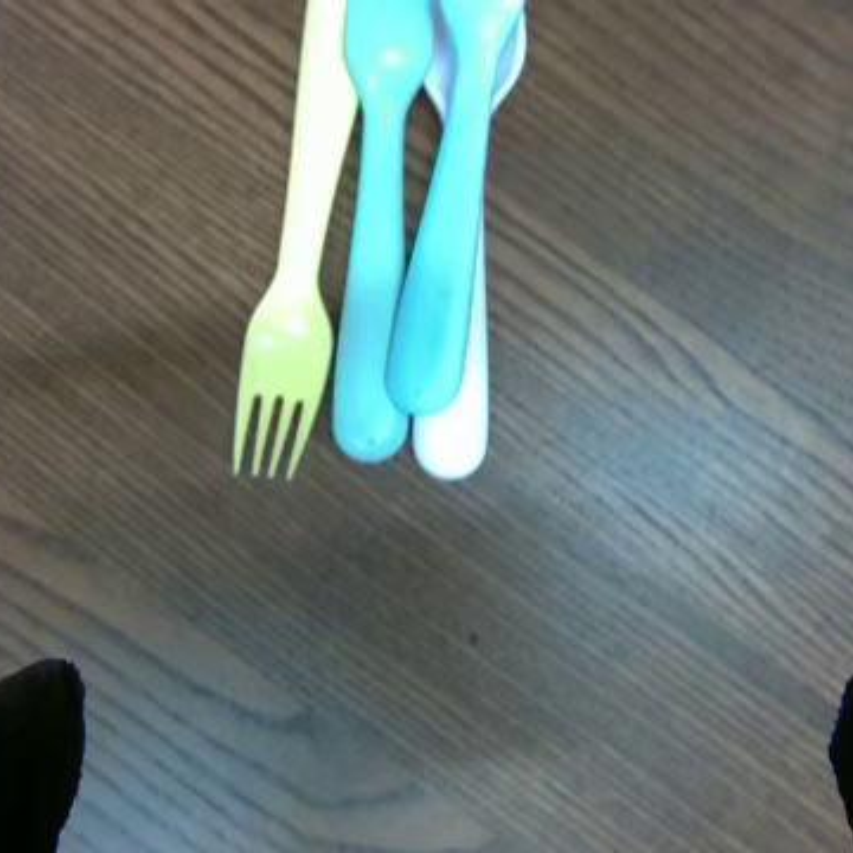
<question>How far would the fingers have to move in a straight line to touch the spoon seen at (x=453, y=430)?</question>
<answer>13.4 cm.</answer>
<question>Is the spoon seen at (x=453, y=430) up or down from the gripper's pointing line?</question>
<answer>Down.</answer>
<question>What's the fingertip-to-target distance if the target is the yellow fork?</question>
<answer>15.0 cm.</answer>
